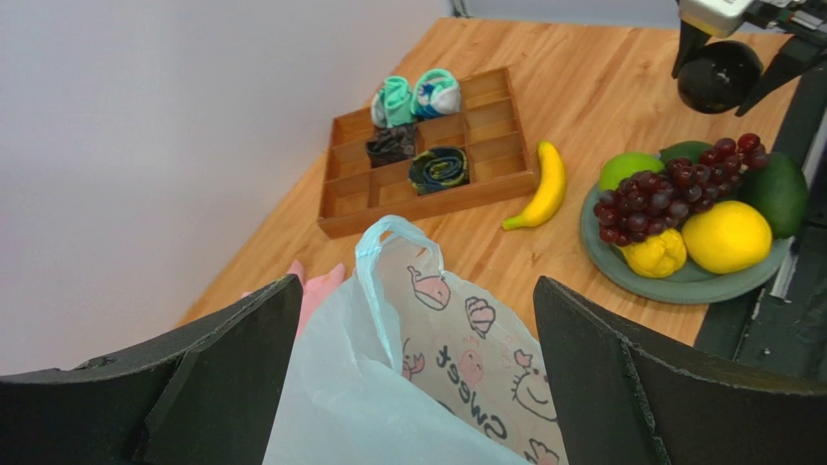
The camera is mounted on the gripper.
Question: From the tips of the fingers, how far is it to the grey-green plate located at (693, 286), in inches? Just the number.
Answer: 17.5

